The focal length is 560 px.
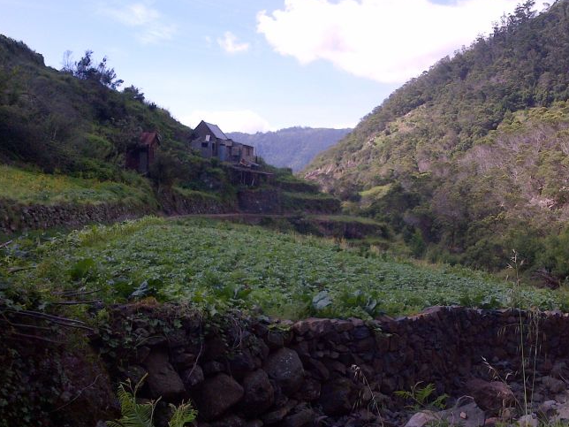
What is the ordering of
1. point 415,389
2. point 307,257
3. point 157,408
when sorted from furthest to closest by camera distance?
point 307,257
point 415,389
point 157,408

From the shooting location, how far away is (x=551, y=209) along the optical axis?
40.7m

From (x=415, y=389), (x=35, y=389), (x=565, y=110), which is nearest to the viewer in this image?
(x=35, y=389)

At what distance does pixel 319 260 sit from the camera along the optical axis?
1553cm

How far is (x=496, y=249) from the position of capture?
3774cm

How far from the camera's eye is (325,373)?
6.61 metres

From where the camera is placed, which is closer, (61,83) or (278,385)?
(278,385)

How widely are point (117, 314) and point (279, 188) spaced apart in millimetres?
47670

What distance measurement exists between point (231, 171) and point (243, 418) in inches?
1812

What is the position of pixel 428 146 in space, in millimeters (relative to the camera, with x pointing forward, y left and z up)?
(72252, -18667, 8715)

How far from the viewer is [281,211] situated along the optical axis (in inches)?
1933

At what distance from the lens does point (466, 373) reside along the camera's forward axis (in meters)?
9.18

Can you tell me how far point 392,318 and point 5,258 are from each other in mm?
5298

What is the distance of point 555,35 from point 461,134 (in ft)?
62.3

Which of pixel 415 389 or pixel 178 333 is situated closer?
pixel 178 333

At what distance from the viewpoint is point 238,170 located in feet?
168

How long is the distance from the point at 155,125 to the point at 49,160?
25.3 m

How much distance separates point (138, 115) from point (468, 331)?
163 feet

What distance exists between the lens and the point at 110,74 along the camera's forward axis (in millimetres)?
61438

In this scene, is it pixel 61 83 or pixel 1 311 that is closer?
pixel 1 311

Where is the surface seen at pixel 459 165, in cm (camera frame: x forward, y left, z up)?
(5655, -1792, 487)

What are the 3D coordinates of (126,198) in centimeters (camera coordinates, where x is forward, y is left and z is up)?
(2972, 819, 77)

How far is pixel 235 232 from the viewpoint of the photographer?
24.6 meters
